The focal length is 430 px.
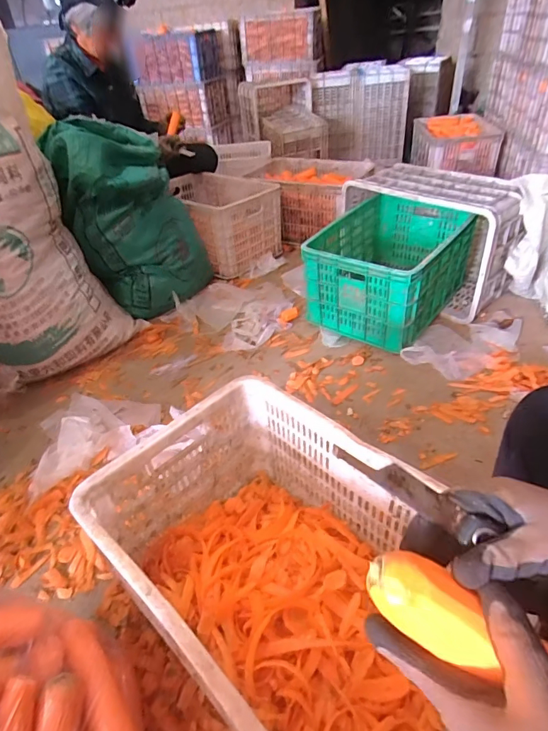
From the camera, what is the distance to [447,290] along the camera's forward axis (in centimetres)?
135.1

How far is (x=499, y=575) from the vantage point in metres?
0.285

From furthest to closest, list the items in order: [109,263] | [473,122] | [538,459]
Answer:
[473,122]
[109,263]
[538,459]

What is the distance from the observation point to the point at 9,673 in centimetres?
47.5

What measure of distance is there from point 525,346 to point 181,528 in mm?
1020

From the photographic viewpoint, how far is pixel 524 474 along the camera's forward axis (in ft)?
1.477

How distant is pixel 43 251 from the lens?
1.095m

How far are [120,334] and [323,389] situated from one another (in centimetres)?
65.2

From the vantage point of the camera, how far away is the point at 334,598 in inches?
25.31

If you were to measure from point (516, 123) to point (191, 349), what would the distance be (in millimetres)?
1857

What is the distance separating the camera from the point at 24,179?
3.329ft

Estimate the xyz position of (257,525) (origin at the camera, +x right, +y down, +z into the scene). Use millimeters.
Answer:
(-31, 293, 783)

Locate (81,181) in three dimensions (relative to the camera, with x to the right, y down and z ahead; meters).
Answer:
(-0.504, -0.481, 1.119)

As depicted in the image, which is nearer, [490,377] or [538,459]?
[538,459]

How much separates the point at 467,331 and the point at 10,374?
1.287 meters

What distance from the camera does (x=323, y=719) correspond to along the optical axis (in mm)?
537

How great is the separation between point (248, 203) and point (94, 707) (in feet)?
4.846

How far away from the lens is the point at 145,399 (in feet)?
3.615

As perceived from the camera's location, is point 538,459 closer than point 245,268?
Yes

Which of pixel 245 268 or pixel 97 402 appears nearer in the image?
pixel 97 402

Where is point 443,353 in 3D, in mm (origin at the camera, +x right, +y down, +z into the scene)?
(459, -33, 1159)

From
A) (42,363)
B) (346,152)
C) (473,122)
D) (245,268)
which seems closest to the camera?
(42,363)

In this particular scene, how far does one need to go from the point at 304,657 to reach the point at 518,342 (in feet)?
3.310
